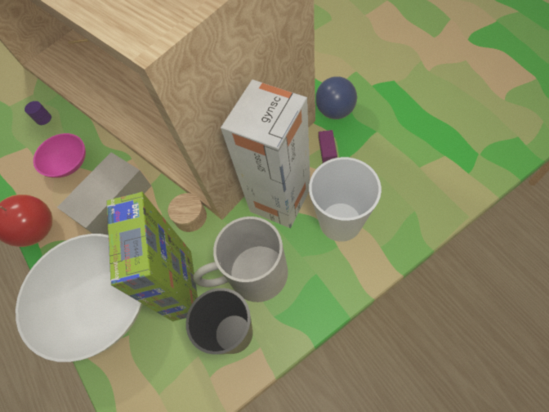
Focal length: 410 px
1. Can you tell if the box located at (270, 150) is closer to the camera than the bowl located at (73, 302)? Write 1 for yes and 0 for no.
1
2. is the spot at (542, 370) further away than 0.84 m from cam
Write 1 for yes and 0 for no.
1
3. How far off is the cylinder located at (187, 212) from whoever took this picture?
0.590 m
4. In three-dimensional space, how far apart are the bowl located at (73, 302) and the box located at (270, 150)?
0.363 m
5. Could you estimate how far the cup located at (344, 196) is from the camera?
0.587 m
6. Looking at this photo, what's the depth of the spot at (253, 205)?
0.585 m
7. Estimate depth: the spot at (42, 60).
0.776 m
8. Report the depth value at the spot at (275, 215).
0.578 m
